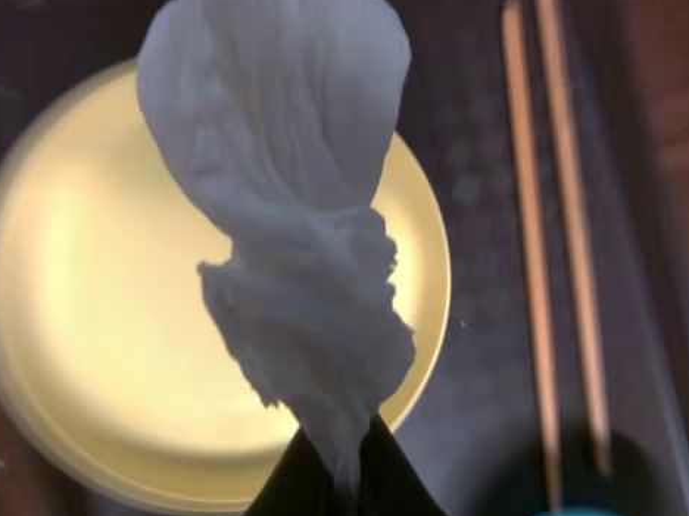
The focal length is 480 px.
Input: How far does the surface at (46, 350) lie from the point of view of this shot (cm)? Just the number.
Output: 19.2
Input: Find the depth of the surface at (439, 491). Answer in cm. Just the number.
Output: 22.6
Input: Need depth of the surface at (442, 446) from the camera. Answer in cm. Just the number.
Output: 22.6
Input: From the camera, how far is the surface at (501, 62) (cm)? Just the number.
Output: 23.1
